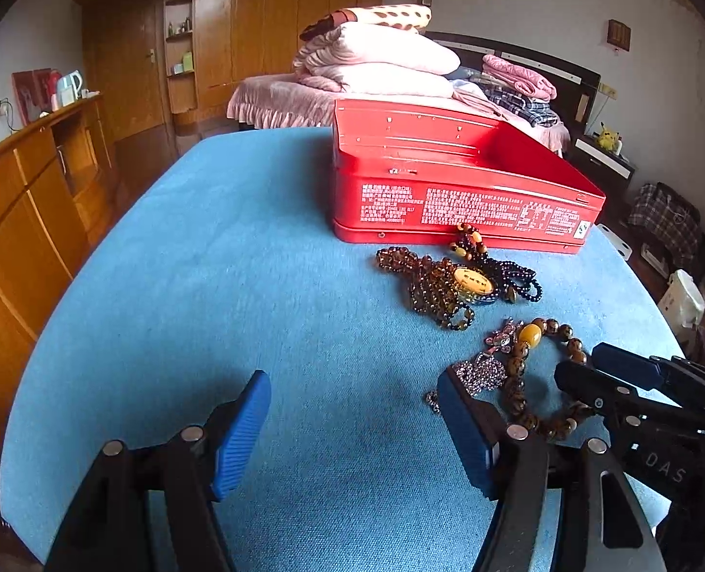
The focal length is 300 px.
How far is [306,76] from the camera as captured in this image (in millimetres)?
1100

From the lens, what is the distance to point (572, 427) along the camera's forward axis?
10.9 centimetres

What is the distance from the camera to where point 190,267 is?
188 millimetres

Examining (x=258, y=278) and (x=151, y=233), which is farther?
(x=151, y=233)

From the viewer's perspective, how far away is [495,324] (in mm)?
166

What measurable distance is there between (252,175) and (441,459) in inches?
11.97

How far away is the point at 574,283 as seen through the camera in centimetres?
19.9

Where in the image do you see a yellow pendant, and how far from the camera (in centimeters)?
(470, 283), 17.8 centimeters

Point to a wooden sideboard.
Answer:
(29, 199)

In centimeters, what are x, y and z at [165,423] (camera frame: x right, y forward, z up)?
(-9.0, 11.1, -6.5)

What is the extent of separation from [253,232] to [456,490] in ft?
0.699

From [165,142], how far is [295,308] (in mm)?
2930

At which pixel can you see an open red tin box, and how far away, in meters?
(461, 199), 0.189 meters

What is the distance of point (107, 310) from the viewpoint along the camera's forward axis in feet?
0.505

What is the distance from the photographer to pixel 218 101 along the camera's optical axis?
8.159ft

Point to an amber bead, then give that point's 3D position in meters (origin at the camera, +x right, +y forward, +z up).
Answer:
(528, 339), at (0.101, 0.147, -0.030)

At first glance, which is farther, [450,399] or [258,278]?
[258,278]

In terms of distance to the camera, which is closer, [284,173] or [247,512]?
[247,512]

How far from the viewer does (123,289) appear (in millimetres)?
169

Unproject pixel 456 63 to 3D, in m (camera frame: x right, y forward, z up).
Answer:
(0.490, 1.055, 1.064)

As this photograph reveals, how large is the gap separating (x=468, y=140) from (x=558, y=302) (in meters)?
0.284

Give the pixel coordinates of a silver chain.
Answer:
(482, 373)
